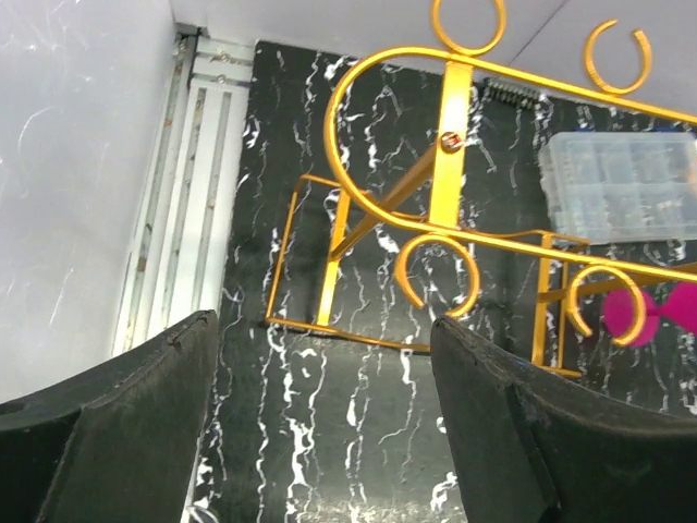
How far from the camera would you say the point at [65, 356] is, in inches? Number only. 14.1
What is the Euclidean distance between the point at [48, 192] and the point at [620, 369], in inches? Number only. 24.0
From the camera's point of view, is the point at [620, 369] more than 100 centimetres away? No
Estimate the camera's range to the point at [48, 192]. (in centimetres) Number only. 29.4
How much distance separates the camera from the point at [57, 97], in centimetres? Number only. 28.9
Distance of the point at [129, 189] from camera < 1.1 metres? Yes
